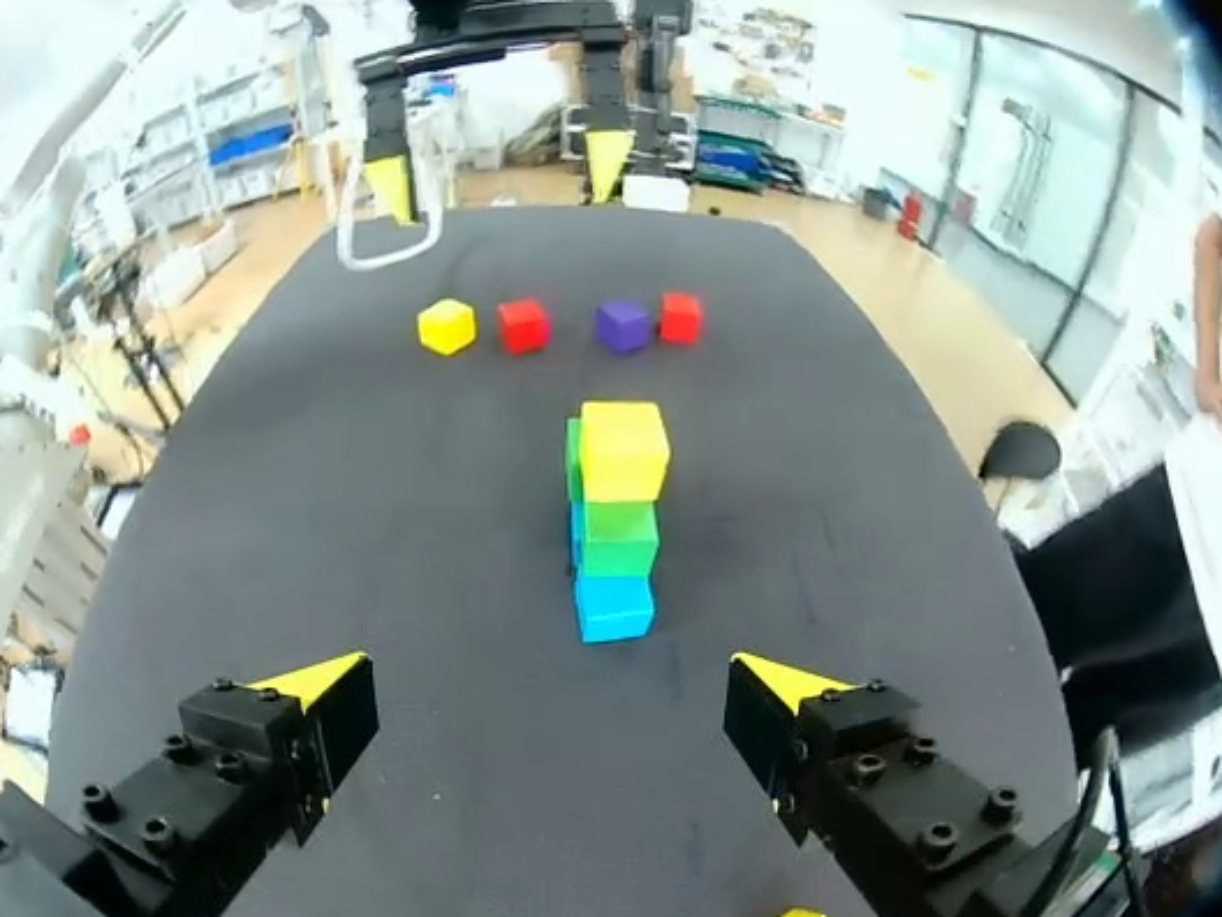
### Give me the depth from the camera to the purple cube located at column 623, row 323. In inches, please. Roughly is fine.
14

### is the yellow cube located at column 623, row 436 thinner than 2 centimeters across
no

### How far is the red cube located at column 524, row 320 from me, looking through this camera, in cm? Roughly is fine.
36

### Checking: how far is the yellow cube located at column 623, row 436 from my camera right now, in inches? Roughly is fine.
8

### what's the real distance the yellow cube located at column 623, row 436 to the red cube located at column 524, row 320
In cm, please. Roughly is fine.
20

